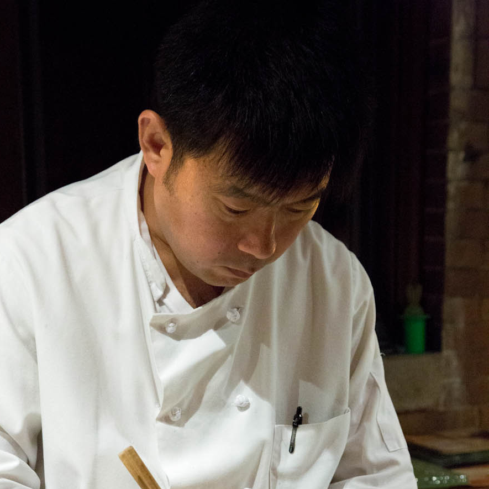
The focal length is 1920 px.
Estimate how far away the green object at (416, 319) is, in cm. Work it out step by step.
Edges: (414, 284), (414, 354)
Real size ≈ 14.6 cm
Apparent size = 354 - 284 = 70 px
Distance = focal length · real size / apparent size = 1920 · 14.6 / 70 = 400.5 cm
